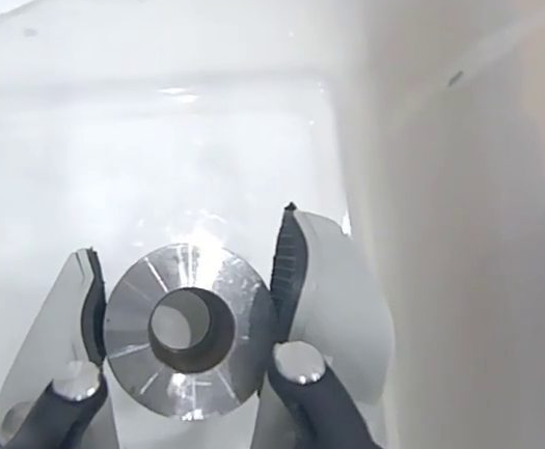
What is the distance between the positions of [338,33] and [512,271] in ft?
0.278

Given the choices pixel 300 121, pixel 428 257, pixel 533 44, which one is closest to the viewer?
pixel 533 44

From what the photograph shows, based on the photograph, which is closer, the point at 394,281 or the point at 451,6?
the point at 451,6

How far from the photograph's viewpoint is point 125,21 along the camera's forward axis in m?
0.126

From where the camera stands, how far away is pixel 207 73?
160 mm

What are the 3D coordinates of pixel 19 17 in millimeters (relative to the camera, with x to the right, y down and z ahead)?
(-62, -50, 115)

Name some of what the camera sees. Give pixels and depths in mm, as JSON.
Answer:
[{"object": "round bore", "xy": [179, 333], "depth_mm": 102}]

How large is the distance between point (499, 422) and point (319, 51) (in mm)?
113

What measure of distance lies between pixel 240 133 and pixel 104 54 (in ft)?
0.157

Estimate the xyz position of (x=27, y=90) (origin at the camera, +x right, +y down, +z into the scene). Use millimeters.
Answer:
(-77, -42, 148)

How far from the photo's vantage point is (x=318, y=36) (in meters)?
0.152

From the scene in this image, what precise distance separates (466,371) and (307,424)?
5.6 centimetres

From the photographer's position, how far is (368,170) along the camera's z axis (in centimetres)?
16.2

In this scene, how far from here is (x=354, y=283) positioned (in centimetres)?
10.6

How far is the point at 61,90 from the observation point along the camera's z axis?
5.95 inches

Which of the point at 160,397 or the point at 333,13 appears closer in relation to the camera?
the point at 160,397

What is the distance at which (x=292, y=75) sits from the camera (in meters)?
0.165

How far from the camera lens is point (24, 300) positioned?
0.463ft
